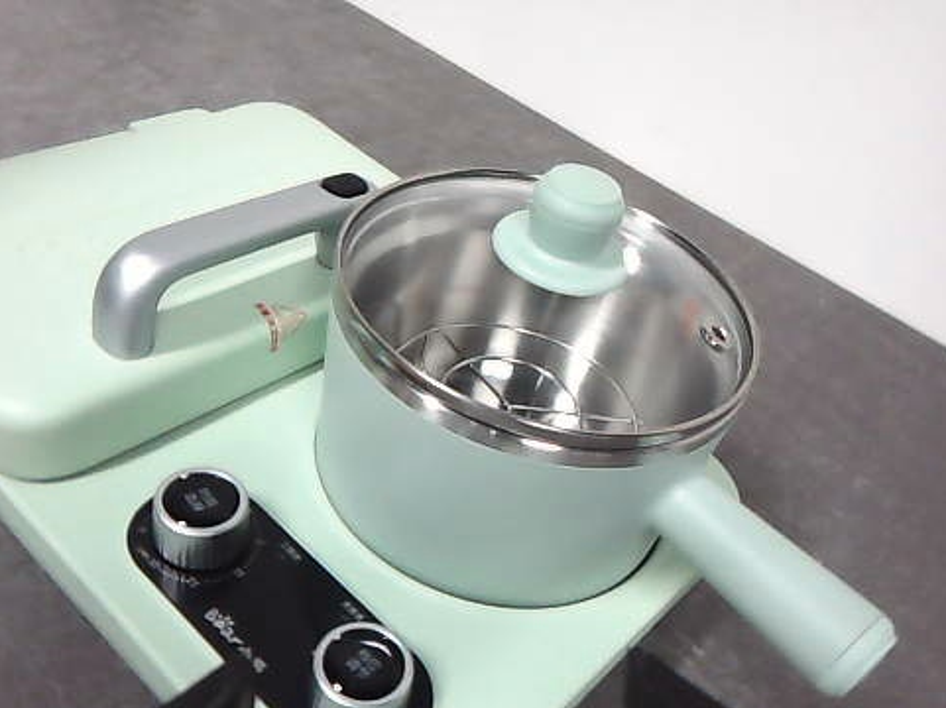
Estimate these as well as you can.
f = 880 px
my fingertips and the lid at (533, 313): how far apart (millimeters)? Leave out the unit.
247
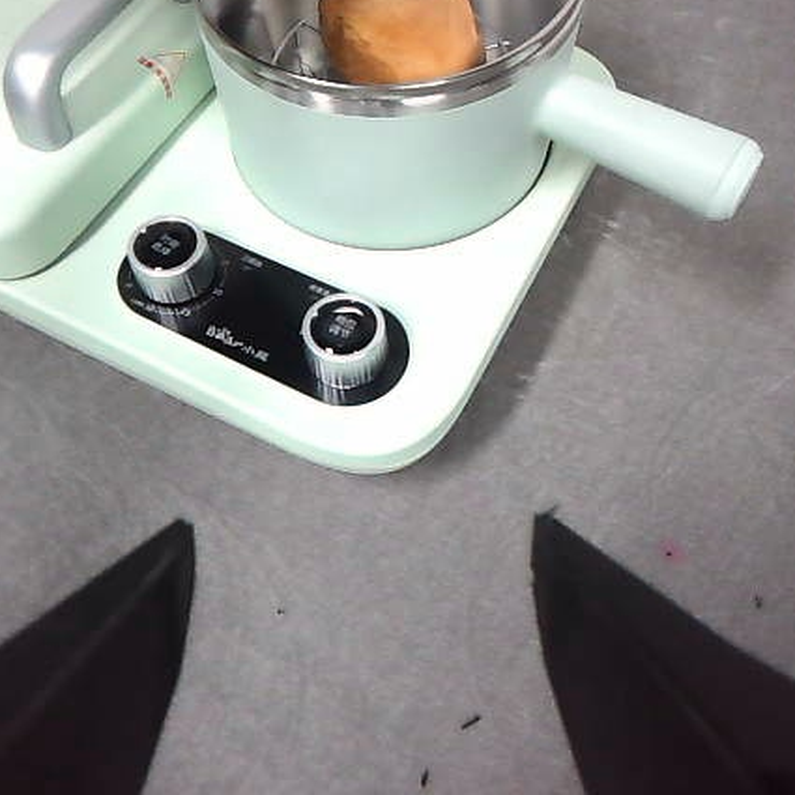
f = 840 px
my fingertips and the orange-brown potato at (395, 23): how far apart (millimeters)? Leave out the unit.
257
